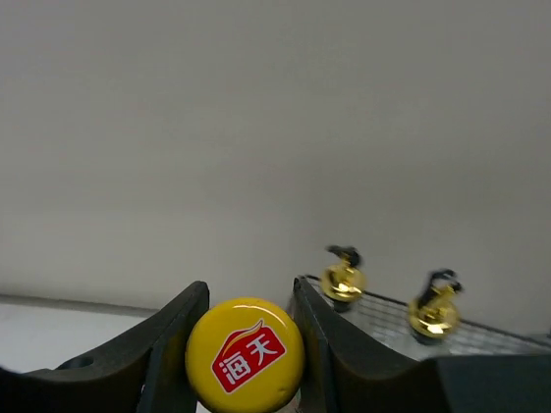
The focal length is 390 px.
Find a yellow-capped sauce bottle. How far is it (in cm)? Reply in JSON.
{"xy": [245, 345], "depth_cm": 9.8}
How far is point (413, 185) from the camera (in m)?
0.46
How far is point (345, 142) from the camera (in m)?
0.44
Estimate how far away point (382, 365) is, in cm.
7.1
